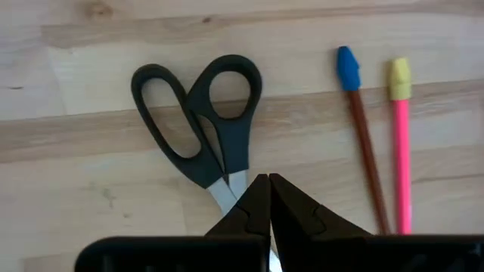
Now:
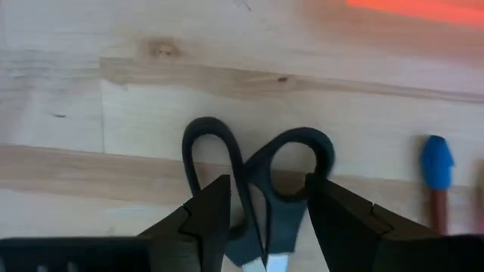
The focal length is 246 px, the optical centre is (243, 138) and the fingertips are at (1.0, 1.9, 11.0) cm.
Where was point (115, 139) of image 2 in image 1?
[73, 100]
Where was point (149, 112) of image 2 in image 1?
[97, 69]
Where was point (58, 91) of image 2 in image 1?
[7, 65]
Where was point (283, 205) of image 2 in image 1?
[230, 128]
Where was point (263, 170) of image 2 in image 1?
[204, 99]
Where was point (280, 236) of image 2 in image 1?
[234, 155]
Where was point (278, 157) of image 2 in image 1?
[218, 89]
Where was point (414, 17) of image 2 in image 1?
out of view
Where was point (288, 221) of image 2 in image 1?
[237, 141]
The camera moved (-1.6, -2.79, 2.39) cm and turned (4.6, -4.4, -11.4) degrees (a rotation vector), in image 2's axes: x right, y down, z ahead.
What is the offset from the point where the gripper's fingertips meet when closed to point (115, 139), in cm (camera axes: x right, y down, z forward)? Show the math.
Match in image 1: (73, 100)
Lens distortion: small
Corrected for the turn = (73, 100) rotated by (-4.6, 4.4, 11.4) degrees = (110, 92)
Shift in y = 92 - 139 = -47 px
Pixels from centre = 92 - 138 = -46 px
Depth = (focal length * move down - pixels from centre * move ahead) / shift = (246 * (-2.79) - (-46) * 2.39) / (-47) = (-686.34 - (-109.94)) / (-47) = -576.4 / (-47) = 12.3 cm
Right of the camera = (x - centre x) * depth / focal length = (115 - 243) * 12.3 / 246 = -6.4 cm
Down from the camera = (y - centre y) * depth / focal length = (139 - 138) * 12.3 / 246 = 0.1 cm
Offset = (right, down, depth) - fingertips = (-6.4, 0.1, 12.3) - (1.0, 1.9, 11.0) = (-7.4, -1.8, 1.3) cm
Between the fingers? no
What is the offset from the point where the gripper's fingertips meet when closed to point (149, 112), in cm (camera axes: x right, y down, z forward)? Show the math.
Match in image 1: (97, 69)
Lens distortion: small
Corrected for the turn = (97, 69) rotated by (-4.6, 4.4, 11.4) degrees = (138, 68)
Shift in y = 68 - 112 = -44 px
Pixels from centre = 68 - 138 = -70 px
Depth = (focal length * move down - pixels from centre * move ahead) / shift = (246 * (-2.79) - (-70) * 2.39) / (-44) = (-686.34 - (-167.3)) / (-44) = -519.04 / (-44) = 11.8 cm
Right of the camera = (x - centre x) * depth / focal length = (149 - 243) * 11.8 / 246 = -4.5 cm
Down from the camera = (y - centre y) * depth / focal length = (112 - 138) * 11.8 / 246 = -1.2 cm
Offset = (right, down, depth) - fingertips = (-4.5, -1.2, 11.8) - (1.0, 1.9, 11.0) = (-5.5, -3.1, 0.8) cm
Between the fingers? no
